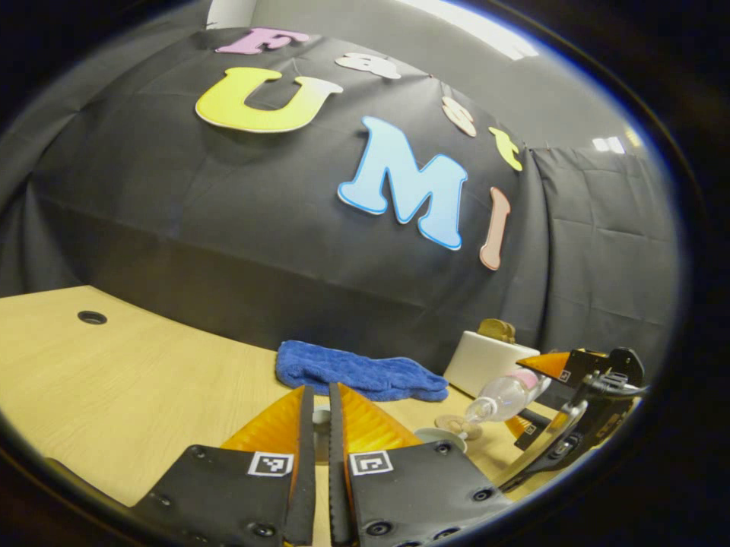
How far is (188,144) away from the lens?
0.36 metres

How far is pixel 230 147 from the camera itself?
40.2cm

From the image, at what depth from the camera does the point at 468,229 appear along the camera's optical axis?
0.70 m

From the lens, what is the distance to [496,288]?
772 mm

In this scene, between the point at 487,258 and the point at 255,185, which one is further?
the point at 487,258

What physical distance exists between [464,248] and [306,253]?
47.3cm

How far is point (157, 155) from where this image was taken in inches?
12.84

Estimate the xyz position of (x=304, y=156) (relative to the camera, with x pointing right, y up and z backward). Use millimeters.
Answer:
(-123, 301, -478)

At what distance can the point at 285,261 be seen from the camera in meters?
0.47

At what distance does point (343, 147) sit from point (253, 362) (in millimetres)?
570

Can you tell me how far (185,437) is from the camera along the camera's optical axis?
0.398 feet

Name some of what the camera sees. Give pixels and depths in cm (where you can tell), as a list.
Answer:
- table [134, 387]: 14.0 cm
- white toaster [488, 358]: 50.7 cm
- bottle [499, 396]
- blue towel [359, 372]: 40.9 cm
- teapot lid [321, 416]
- coaster [458, 424]: 31.8 cm

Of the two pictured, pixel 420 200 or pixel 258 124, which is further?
pixel 420 200

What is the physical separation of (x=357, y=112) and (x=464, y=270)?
1.954 feet

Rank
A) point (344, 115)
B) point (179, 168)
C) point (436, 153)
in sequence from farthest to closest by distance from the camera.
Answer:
point (436, 153), point (344, 115), point (179, 168)

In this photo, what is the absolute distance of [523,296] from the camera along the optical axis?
801 mm

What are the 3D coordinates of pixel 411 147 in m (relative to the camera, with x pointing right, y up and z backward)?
(0.152, 0.412, -0.616)

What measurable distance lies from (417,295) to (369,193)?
0.30m
